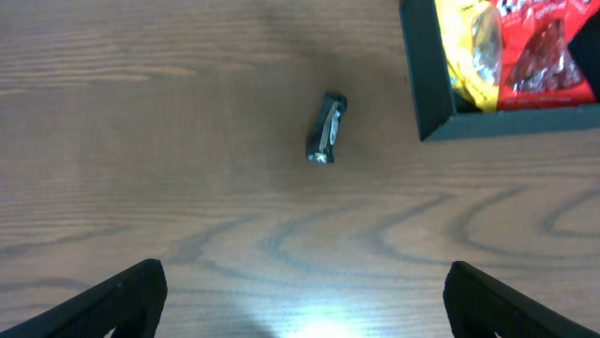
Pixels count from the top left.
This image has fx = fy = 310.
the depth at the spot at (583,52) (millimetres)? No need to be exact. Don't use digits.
three hundred fifty-one millimetres

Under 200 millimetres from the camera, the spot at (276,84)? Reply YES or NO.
NO

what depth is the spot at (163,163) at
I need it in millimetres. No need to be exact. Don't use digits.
three hundred fifty-five millimetres

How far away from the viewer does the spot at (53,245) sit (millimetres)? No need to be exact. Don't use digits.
three hundred thirty-nine millimetres

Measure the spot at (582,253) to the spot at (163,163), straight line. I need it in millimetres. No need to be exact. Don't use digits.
four hundred seventy-five millimetres

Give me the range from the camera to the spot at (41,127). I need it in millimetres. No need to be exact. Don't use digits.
three hundred sixty-eight millimetres

